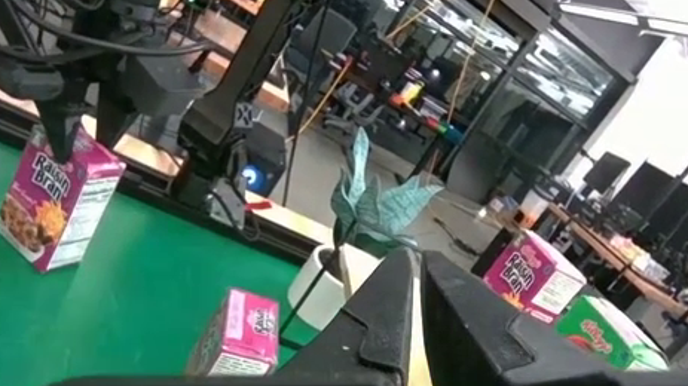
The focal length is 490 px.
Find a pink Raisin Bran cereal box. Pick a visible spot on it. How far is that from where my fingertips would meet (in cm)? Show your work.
Where the fingertips would meet: pixel (428, 278), depth ≈ 10.9 cm
Pink Raisin Bran cereal box: pixel (60, 195), depth ≈ 43.7 cm
Ahead = object depth - fingertip depth = 43.7 - 10.9 = 32.8 cm
Right of the fingertips ≈ -30.1 cm
Down from the fingertips ≈ -1.9 cm
Straight-line distance = √(ahead² + right² + down²) = √(32.8² + (-30.1)² + (-1.9)²) = 44.6 cm
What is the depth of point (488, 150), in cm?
519.3
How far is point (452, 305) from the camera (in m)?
0.08
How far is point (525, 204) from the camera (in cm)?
525.3
